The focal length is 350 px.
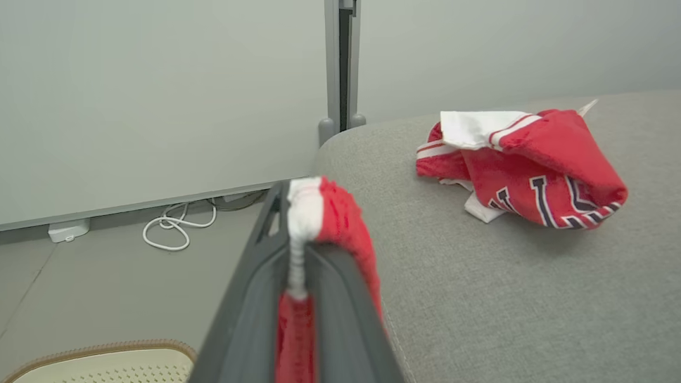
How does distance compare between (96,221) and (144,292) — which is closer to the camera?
(144,292)

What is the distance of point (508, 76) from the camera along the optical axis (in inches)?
34.35

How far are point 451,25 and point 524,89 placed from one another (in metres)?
0.290

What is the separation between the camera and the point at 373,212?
0.383 metres

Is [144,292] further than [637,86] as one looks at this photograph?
No

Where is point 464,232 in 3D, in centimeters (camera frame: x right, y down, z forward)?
(11.5, 3.8, 33.7)

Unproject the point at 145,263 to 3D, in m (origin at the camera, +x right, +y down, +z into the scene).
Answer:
(-0.457, 0.170, 0.762)

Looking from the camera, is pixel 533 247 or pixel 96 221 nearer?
pixel 533 247

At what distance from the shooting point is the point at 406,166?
0.434 meters

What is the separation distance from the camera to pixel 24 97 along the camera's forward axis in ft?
1.983

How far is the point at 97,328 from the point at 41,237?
0.402 m

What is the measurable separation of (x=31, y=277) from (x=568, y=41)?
1.396m

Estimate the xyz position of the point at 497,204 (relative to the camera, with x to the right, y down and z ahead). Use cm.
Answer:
(14.3, 1.2, 33.4)

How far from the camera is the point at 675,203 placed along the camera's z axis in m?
0.356

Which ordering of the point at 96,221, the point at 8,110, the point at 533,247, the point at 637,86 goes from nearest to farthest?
the point at 533,247, the point at 8,110, the point at 96,221, the point at 637,86

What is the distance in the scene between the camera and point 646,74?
3.176 feet

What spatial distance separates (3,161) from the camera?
662 mm

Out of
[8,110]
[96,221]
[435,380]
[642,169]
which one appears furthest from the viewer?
[96,221]

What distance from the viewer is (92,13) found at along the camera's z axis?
56.1 centimetres

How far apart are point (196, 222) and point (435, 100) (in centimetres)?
68.6

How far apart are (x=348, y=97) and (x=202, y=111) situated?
1.106 feet

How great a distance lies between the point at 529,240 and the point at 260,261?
31.0 centimetres

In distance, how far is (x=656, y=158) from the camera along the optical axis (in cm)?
42.3
